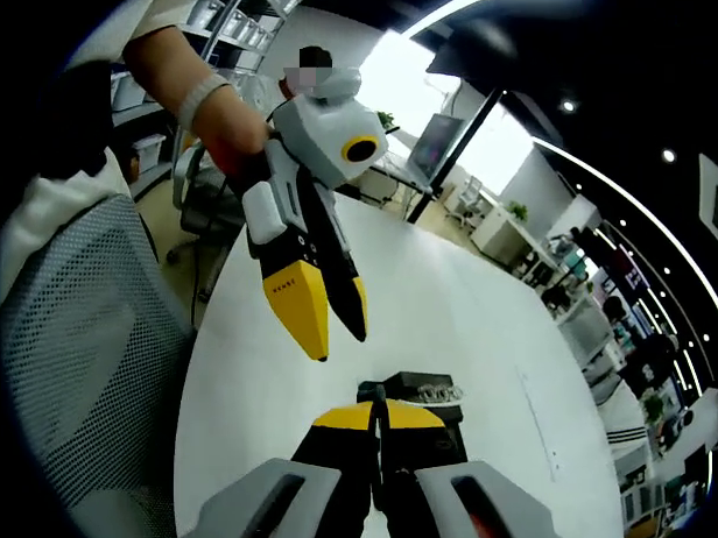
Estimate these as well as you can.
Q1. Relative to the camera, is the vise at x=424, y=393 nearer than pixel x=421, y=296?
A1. Yes

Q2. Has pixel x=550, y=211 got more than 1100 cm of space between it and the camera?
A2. No

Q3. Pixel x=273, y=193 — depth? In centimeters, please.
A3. 12.0 cm

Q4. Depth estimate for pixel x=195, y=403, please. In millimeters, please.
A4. 160 mm

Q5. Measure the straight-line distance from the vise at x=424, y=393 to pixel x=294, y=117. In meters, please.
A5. 0.272 m

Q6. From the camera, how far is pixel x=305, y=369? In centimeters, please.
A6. 24.4 cm

